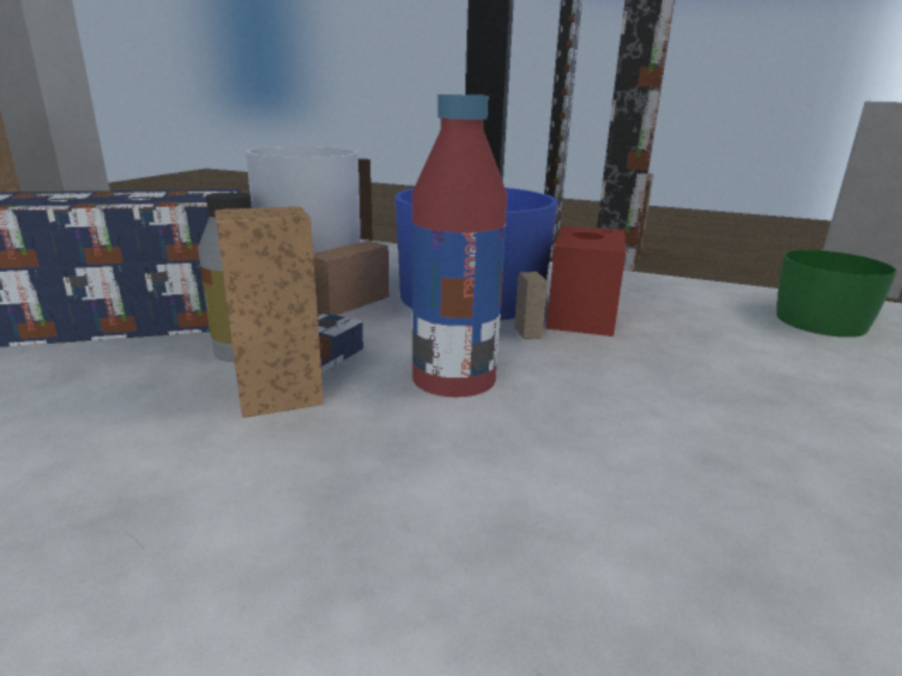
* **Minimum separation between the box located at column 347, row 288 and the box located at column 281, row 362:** 13 centimetres
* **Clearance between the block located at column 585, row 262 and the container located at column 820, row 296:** 15 centimetres
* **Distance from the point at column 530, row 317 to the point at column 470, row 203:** 16 centimetres
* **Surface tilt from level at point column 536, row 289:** 89°
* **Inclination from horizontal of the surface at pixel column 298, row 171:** 90°
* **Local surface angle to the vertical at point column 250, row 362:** 0°
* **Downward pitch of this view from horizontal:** 23°
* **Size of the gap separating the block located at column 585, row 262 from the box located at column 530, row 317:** 1 centimetre
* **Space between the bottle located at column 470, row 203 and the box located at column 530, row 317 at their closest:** 6 centimetres
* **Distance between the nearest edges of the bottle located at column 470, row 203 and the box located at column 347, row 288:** 13 centimetres
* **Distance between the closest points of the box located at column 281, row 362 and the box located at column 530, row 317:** 18 centimetres
